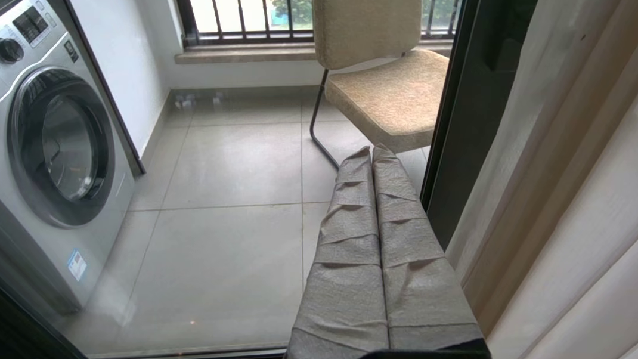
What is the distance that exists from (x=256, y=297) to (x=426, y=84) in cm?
104.4

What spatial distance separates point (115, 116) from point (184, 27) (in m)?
0.76

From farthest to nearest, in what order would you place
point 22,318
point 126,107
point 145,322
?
1. point 126,107
2. point 145,322
3. point 22,318

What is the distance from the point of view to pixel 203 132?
6.465ft

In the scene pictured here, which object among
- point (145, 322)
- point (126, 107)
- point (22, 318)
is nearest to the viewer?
point (22, 318)

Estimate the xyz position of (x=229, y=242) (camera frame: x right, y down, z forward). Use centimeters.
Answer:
(-33.4, 23.6, 147.9)

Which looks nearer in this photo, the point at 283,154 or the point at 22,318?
the point at 22,318

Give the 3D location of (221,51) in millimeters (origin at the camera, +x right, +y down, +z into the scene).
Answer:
(-505, -672, 2049)

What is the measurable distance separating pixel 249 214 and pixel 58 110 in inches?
28.54

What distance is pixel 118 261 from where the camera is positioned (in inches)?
56.30

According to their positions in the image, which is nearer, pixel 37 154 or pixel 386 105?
pixel 37 154

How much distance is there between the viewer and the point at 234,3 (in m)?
1.98

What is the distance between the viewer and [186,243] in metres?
1.48

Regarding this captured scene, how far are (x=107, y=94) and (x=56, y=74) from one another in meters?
0.32

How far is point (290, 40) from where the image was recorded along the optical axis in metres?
2.10

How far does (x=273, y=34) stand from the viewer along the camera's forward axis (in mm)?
2088

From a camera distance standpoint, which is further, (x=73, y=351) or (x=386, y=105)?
(x=386, y=105)

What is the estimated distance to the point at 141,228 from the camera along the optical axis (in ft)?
5.06

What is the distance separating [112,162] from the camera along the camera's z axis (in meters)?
1.41

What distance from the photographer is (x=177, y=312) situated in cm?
128.5

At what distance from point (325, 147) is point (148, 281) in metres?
0.95

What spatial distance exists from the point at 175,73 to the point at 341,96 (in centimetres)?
106.1

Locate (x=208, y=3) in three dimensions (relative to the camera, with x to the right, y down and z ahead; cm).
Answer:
(-55.4, -88.8, 197.1)
